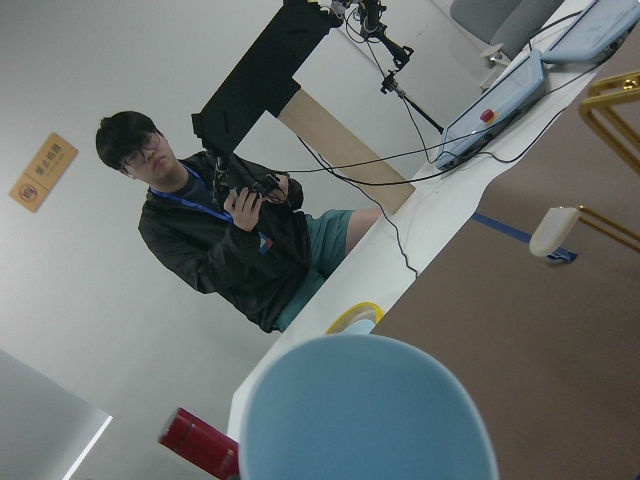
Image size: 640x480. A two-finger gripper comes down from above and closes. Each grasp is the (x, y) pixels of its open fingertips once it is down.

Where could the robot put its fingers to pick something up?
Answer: [[559, 264], [626, 271]]

